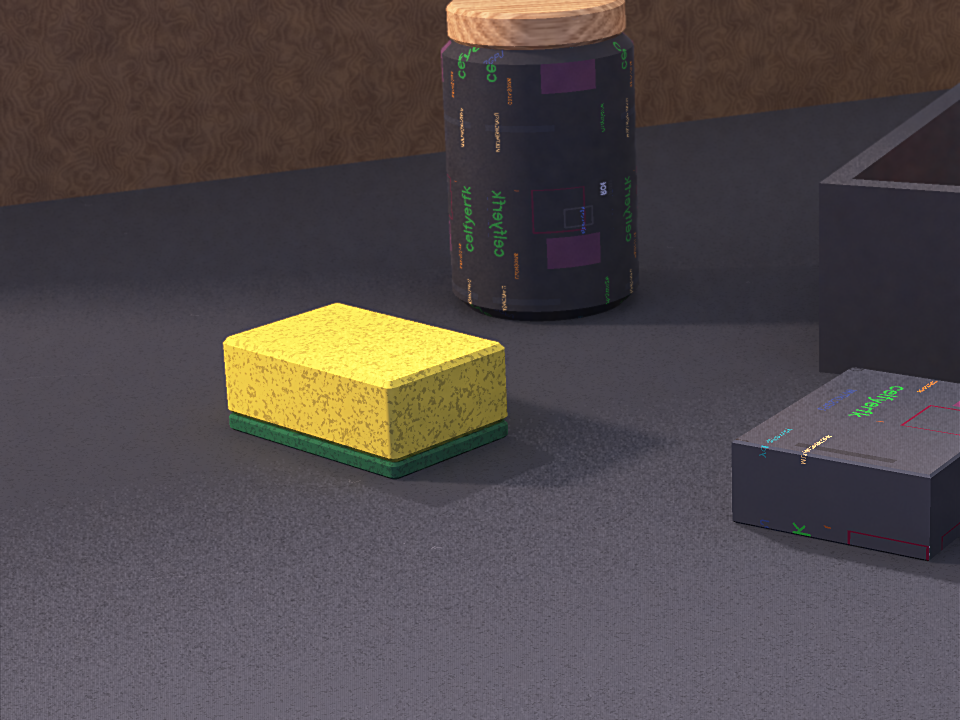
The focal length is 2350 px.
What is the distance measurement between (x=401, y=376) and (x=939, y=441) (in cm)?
18.6

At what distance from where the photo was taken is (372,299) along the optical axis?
103.2 cm

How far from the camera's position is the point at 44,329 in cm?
100.9

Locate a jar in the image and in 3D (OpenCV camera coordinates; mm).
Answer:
[540,157], at (25, -83, 961)

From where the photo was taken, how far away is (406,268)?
3.537 ft

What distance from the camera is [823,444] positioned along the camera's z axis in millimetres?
747

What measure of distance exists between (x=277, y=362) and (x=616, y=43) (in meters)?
0.22

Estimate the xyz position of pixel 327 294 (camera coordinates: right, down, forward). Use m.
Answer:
(-0.068, -0.029, 1.042)

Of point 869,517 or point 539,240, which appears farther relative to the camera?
point 539,240

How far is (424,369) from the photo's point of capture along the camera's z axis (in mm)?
816

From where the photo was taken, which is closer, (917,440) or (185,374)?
(917,440)

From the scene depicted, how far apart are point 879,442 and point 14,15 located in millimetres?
620

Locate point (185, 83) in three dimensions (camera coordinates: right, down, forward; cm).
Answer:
(-15.6, -14.7, 124.6)

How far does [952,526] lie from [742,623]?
9.0 cm

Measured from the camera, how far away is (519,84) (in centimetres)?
95.3

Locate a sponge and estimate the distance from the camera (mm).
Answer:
[367,389], 811 mm

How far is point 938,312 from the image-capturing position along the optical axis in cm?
87.9

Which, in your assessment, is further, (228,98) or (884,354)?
(228,98)

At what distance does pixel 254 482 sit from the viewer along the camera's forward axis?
81.9cm
